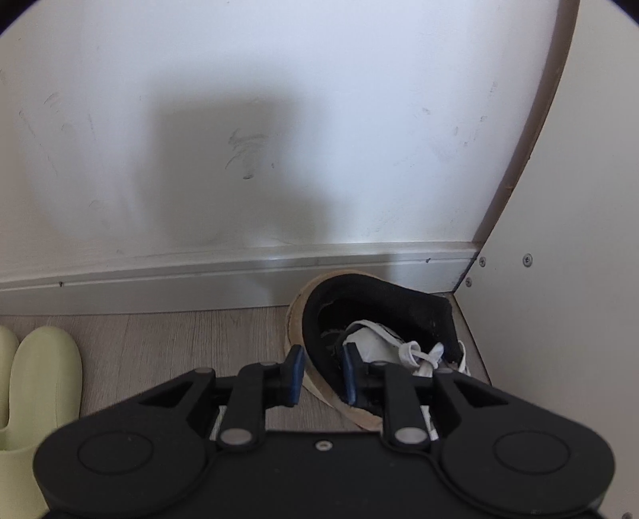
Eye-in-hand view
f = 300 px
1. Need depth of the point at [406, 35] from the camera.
13.7cm.
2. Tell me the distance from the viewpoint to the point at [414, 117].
18.3cm.
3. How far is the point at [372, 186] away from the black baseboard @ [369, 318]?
Not in frame.
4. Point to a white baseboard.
[200, 276]
